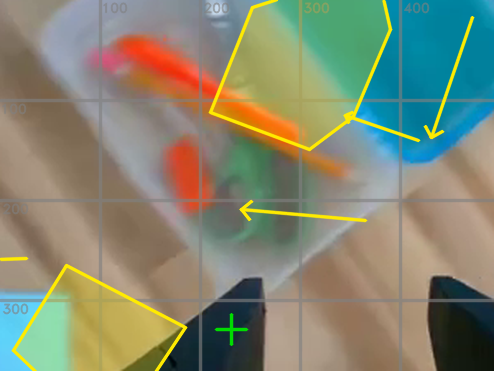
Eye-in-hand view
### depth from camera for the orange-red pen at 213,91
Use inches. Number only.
13.8

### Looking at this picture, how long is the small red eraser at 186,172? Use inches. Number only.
2.0

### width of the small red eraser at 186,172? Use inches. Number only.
1.1

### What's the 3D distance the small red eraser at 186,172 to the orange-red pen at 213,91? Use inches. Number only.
2.2

